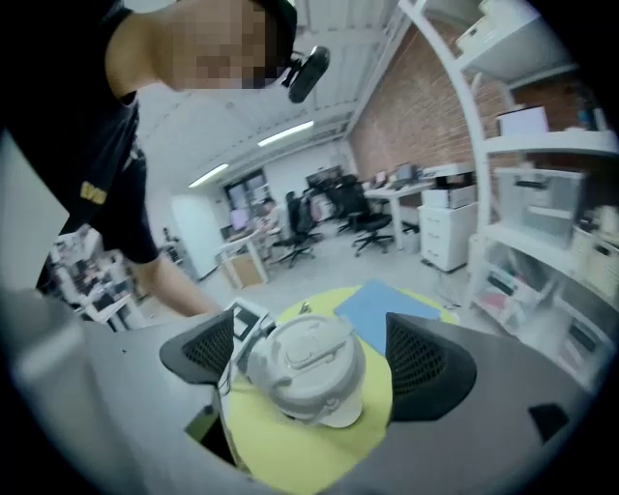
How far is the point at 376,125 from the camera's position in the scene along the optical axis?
2.17m

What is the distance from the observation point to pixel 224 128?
6.796ft

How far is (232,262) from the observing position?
218.2 centimetres

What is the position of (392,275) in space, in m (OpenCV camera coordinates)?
(0.948, 0.353, 1.501)

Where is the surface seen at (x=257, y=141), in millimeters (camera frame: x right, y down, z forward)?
(-1227, -2490, 3032)

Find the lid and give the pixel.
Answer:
[308,373]

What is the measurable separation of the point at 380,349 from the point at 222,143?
12.606 feet

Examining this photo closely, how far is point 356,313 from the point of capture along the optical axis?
13.66 inches

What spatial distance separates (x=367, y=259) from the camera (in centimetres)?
201.6

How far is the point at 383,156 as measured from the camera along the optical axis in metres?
2.44

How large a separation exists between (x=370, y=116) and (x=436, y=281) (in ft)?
10.05

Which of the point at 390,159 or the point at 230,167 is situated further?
the point at 230,167

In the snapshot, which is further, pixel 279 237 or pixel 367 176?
pixel 367 176

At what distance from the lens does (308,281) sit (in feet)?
6.66

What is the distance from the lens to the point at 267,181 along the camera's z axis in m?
4.62

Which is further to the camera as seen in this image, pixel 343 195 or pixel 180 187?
pixel 180 187

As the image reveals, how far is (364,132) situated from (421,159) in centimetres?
192.0

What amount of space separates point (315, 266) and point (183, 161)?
363.2 centimetres
